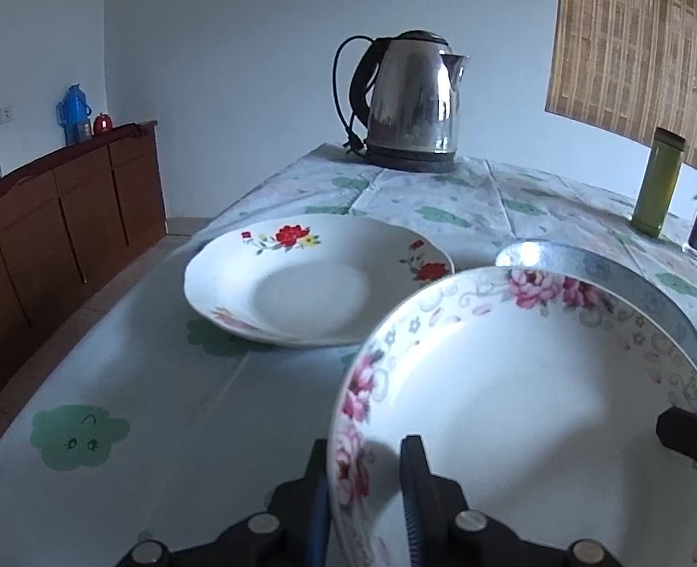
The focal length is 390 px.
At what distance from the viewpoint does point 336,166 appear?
0.613 m

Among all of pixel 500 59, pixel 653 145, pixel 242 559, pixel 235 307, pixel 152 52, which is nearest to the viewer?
pixel 242 559

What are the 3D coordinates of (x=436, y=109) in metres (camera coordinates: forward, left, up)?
(0.583, -0.138, 0.292)

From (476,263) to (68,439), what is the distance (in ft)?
1.069

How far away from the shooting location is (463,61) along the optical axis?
0.532 m

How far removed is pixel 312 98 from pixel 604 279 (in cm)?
182.7

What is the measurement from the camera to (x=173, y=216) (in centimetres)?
233.6

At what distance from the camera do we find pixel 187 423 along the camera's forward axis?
17.0 centimetres

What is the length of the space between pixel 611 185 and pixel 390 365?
2.059 metres

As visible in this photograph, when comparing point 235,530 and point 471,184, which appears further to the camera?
point 471,184

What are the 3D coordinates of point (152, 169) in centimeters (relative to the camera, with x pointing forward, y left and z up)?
(210.6, 120.1, 74.2)

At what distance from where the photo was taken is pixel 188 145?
6.802 ft

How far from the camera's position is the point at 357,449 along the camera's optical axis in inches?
4.33

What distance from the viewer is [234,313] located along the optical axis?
0.226m

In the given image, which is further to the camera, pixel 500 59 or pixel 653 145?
pixel 500 59

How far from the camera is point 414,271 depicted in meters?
0.271

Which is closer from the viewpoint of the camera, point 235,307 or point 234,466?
point 234,466

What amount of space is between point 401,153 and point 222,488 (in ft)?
1.863

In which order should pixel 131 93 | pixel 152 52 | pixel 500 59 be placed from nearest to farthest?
pixel 500 59 → pixel 152 52 → pixel 131 93

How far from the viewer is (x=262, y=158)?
79.92 inches

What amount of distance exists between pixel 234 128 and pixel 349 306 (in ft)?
6.674

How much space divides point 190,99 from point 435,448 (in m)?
2.321

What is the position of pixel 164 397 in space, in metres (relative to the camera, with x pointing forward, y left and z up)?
(0.184, 0.099, -0.057)
